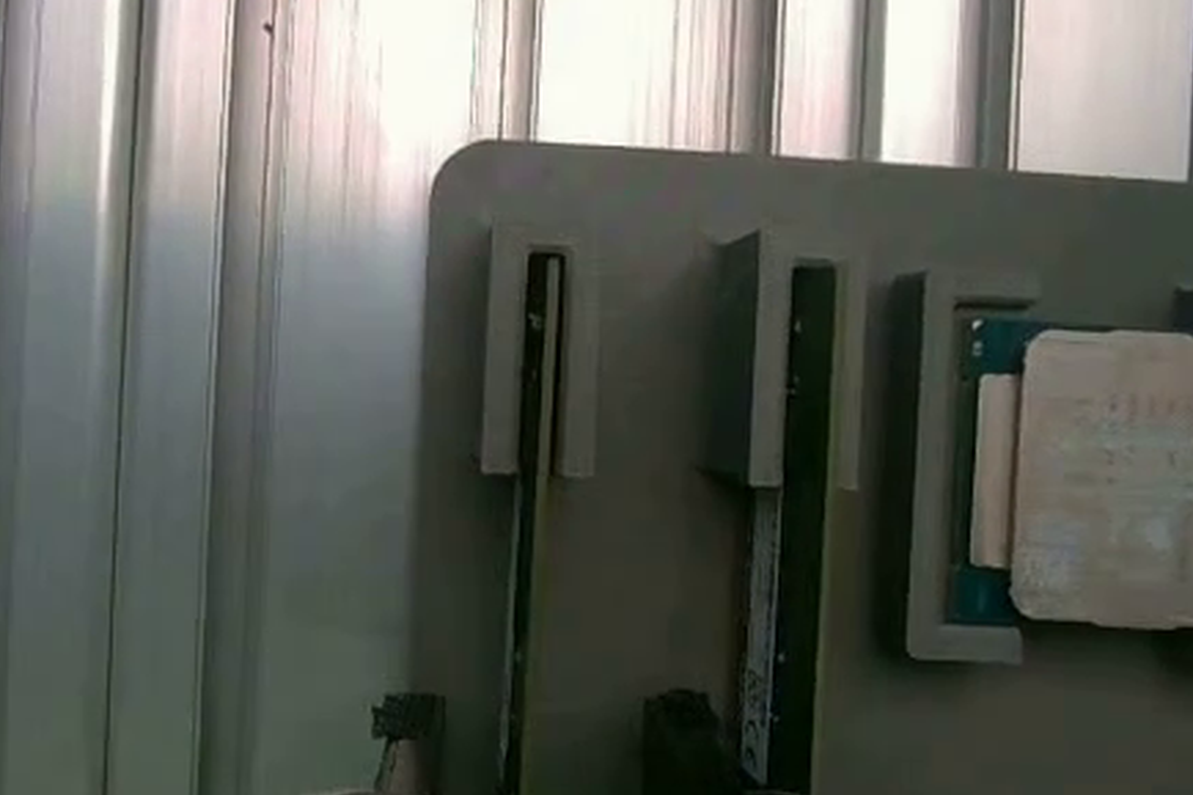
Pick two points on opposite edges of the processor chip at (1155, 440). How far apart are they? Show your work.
Actual size ≈ 4.4 cm
Edge pixels: (1140, 629), (1164, 333)
Size in the image = √((1164 - 1140)² + (629 - 333)²) = 297 px
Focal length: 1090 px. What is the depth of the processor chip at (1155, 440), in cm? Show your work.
Depth = focal length · actual size / size in the image = 1090 · 4.4 / 297 = 16.1 cm
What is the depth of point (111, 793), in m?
0.173
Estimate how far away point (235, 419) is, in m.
0.175
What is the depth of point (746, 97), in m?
0.179
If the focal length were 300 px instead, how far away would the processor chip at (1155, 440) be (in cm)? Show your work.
Depth = focal length · actual size / size in the image = 300 · 4.4 / 297 = 4.4 cm
